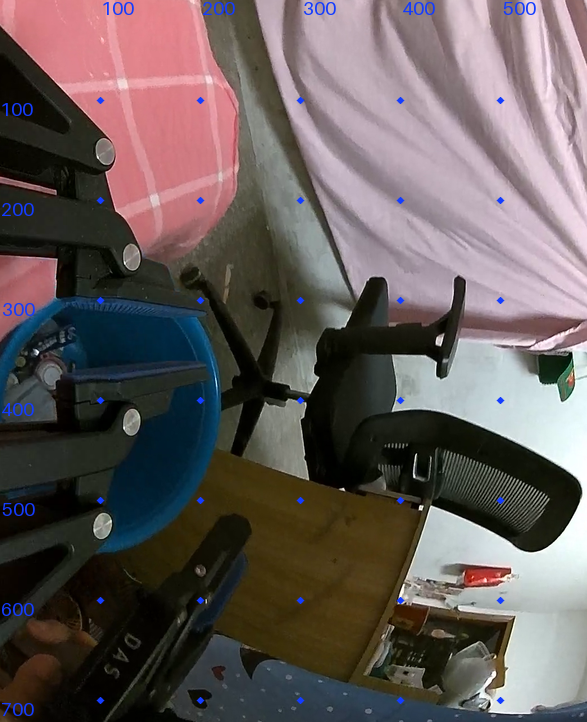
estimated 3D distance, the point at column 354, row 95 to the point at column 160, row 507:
103.5 cm
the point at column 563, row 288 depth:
79.9 cm
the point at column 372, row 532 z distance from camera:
56.3 cm
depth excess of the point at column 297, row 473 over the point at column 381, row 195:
82.1 cm
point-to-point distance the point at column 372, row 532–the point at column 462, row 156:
93.9 cm
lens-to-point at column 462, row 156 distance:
74.0 cm
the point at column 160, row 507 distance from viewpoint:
33.8 cm
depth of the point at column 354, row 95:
73.9 cm
